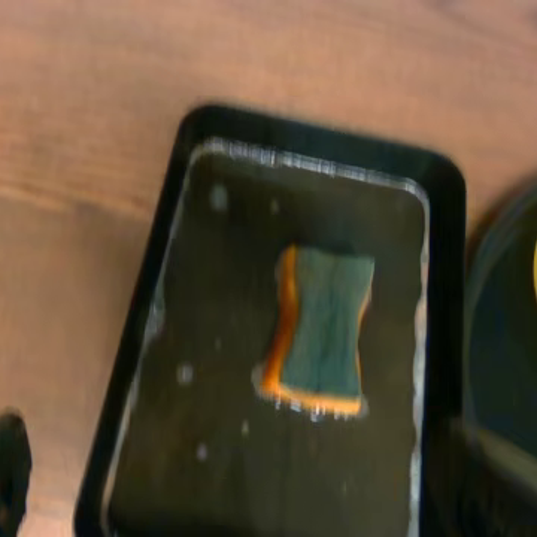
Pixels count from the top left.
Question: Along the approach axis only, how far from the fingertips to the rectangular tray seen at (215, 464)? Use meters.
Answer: Around 0.125 m

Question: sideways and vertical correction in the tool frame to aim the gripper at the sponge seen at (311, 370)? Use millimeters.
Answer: 48 mm right, 105 mm down

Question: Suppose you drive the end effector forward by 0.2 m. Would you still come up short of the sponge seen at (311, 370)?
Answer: No

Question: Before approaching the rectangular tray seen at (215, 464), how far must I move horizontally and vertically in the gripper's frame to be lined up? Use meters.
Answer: 0.007 m left, 0.145 m down

